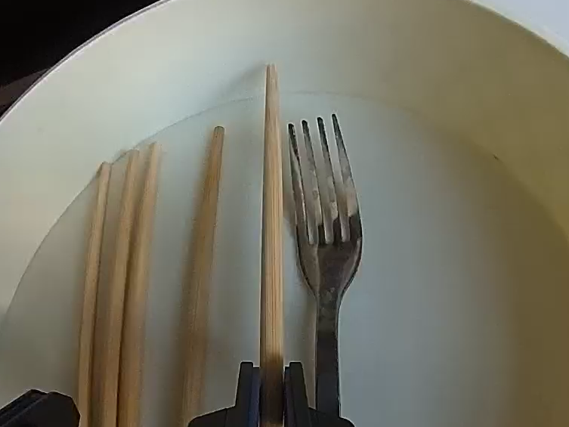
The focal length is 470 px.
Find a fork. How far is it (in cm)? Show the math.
Location: (326, 199)
Edge pixels: (300, 267), (359, 261)
Apparent size = sqrt((359 - 300)^2 + (267 - 261)^2) = 59 px
True size ≈ 1.9 cm
Depth = focal length * true size / apparent size = 470 * 1.9 / 59 = 15.1 cm
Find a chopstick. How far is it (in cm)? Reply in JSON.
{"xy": [208, 202], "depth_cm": 17.5}
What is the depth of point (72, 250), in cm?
20.1
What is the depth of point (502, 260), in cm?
13.0
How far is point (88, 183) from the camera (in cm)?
21.0
